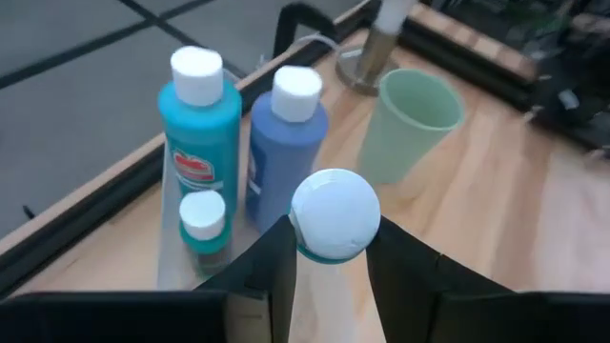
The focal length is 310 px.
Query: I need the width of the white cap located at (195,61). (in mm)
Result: 26 mm
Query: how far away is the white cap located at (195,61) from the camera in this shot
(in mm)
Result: 168 mm
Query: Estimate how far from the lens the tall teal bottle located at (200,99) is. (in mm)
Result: 176 mm
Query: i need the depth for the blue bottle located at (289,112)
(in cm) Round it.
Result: 19 cm
